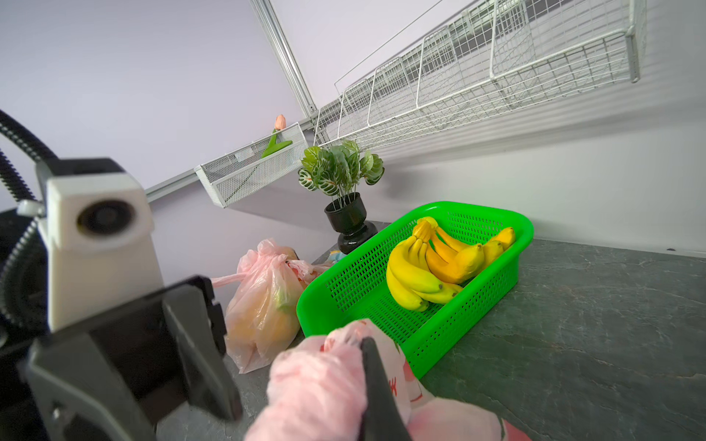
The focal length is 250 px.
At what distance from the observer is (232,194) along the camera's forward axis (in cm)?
60.0

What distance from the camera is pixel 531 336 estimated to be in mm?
328

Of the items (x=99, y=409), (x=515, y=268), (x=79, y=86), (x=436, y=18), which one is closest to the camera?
(x=99, y=409)

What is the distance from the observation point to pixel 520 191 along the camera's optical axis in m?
0.476

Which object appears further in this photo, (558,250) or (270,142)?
(270,142)

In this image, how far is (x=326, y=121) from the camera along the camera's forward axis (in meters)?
0.787

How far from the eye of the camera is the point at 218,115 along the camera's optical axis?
0.678m

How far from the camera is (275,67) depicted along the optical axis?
771 mm

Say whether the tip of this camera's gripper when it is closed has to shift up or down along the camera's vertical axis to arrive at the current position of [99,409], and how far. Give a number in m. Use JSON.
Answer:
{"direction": "down", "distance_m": 0.027}

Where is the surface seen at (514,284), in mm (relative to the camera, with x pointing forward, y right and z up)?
(395, 256, -105)

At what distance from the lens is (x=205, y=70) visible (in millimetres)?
660

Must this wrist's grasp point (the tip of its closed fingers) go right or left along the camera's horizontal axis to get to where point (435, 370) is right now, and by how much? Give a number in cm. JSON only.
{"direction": "right", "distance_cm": 11.2}

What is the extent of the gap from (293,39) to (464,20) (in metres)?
0.549

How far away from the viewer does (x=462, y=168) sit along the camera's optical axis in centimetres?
54.9

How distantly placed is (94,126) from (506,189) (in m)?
0.885

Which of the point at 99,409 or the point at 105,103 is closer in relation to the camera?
the point at 99,409

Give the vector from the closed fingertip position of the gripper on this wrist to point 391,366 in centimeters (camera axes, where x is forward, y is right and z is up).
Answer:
(1.5, 1.6, -1.3)

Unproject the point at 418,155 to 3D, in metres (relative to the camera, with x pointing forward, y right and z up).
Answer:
(0.622, 0.159, 0.139)

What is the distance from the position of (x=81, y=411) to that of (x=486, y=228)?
0.496 metres

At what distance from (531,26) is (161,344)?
0.529 metres

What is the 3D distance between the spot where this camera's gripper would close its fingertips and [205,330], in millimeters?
109

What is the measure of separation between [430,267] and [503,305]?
0.128 m

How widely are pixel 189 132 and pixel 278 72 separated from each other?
32.1cm

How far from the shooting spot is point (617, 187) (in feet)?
1.205

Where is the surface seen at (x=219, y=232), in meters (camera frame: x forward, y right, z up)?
(0.682, -0.374, -0.046)

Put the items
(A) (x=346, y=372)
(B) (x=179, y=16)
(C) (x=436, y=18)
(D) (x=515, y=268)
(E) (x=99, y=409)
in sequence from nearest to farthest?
(A) (x=346, y=372), (E) (x=99, y=409), (D) (x=515, y=268), (C) (x=436, y=18), (B) (x=179, y=16)

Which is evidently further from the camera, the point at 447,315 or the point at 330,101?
the point at 330,101
